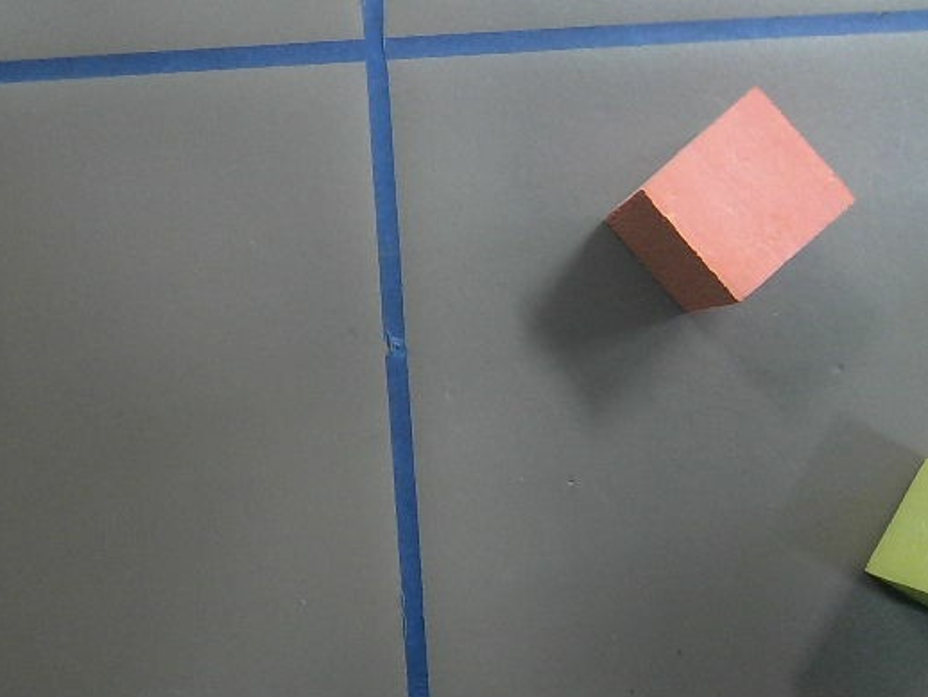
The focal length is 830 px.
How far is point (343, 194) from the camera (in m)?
0.377
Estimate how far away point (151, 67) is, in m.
0.373
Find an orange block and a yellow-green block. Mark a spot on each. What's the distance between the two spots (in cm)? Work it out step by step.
Orange block: at (746, 194), depth ≈ 32.5 cm
Yellow-green block: at (921, 552), depth ≈ 36.0 cm
Offset across the image ≈ 17.2 cm
Depth offset = 36.0 − 32.5 = 3.5 cm
Total distance = √(offset across the image² + depth offset²) = √(17.2² + 3.5²) = 17.6 cm
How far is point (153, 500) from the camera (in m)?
0.378
